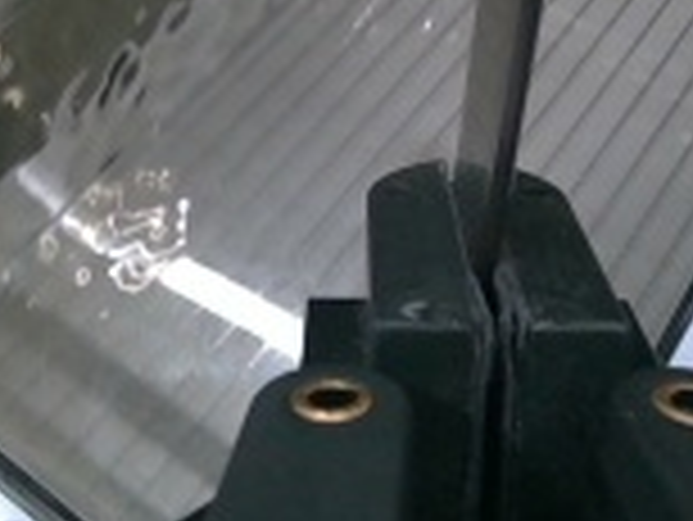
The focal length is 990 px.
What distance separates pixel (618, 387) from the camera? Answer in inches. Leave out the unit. 2.9
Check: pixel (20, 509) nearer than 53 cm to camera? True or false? True.
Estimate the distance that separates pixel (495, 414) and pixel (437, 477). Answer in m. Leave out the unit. 0.007
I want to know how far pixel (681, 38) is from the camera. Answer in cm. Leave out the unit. 30.0
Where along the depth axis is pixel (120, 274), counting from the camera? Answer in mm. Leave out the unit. 265
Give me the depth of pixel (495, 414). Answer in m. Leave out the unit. 0.082
